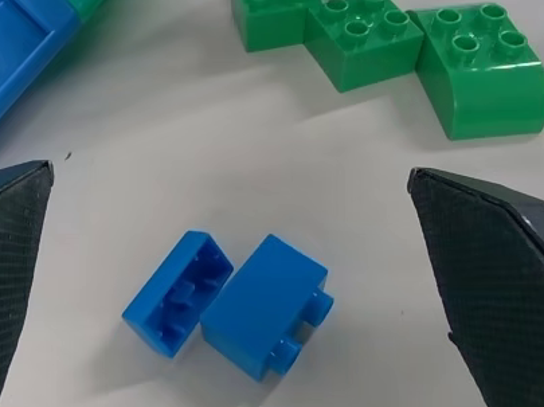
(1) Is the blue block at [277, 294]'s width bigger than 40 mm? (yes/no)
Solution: no
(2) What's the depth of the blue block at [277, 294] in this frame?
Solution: Roughly 13.5 cm from the viewpoint.
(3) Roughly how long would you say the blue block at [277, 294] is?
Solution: Somewhere around 3.3 cm.
